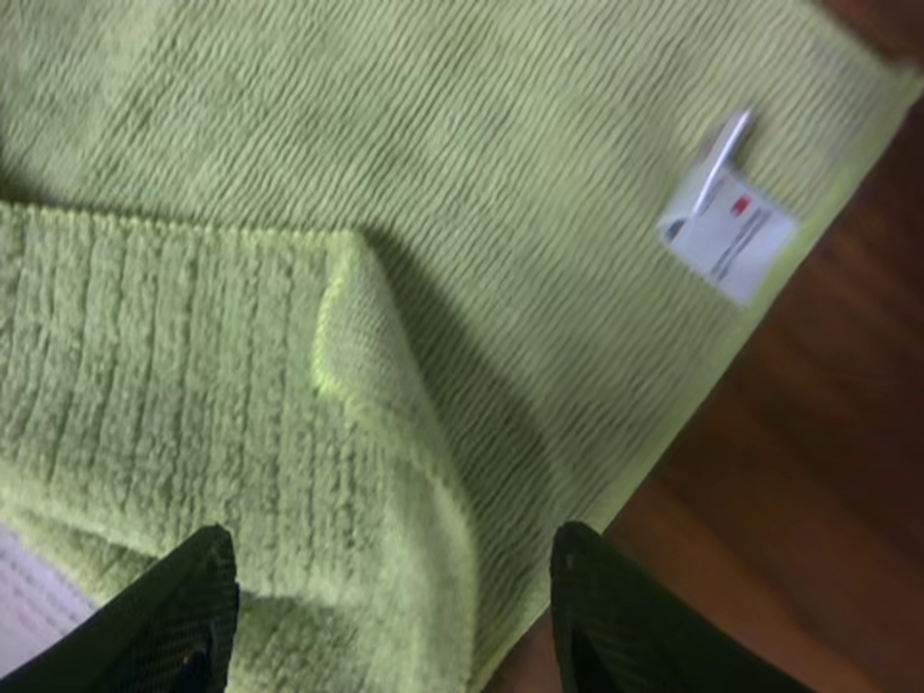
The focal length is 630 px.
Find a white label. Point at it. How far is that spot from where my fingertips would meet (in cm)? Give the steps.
Where the fingertips would meet: pixel (383, 573), depth ≈ 9.5 cm
White label: pixel (730, 239), depth ≈ 13.0 cm
Forward = object depth − fingertip depth = 13.0 − 9.5 = 3.5 cm
Right of the fingertips ≈ 7.2 cm
Down from the fingertips ≈ -5.7 cm
Distance = √(forward² + right² + down²) = √(3.5² + 7.2² + (-5.7)²) = 9.8 cm
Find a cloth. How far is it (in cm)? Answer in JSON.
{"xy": [282, 301], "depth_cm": 14.0}
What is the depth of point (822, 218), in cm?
12.7
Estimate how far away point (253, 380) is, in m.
0.142
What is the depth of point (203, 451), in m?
0.140
